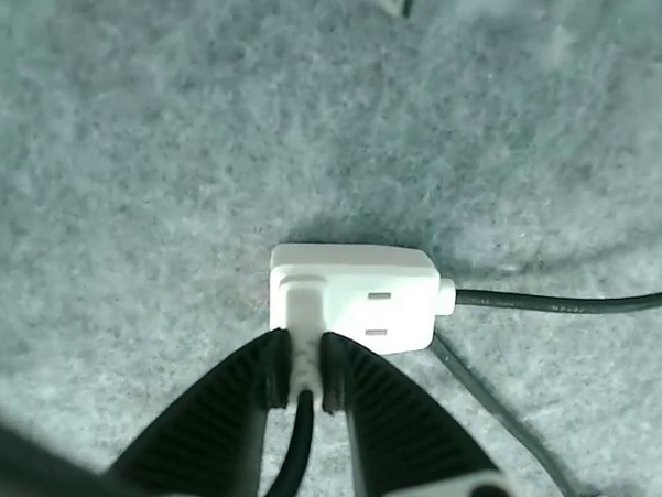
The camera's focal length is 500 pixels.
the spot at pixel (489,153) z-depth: 5 inches
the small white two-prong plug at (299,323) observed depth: 5 inches
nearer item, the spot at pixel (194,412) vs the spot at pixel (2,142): The spot at pixel (194,412)
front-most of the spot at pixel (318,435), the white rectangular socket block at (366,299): The white rectangular socket block at (366,299)
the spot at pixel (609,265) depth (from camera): 6 inches
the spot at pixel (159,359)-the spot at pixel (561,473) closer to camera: The spot at pixel (159,359)
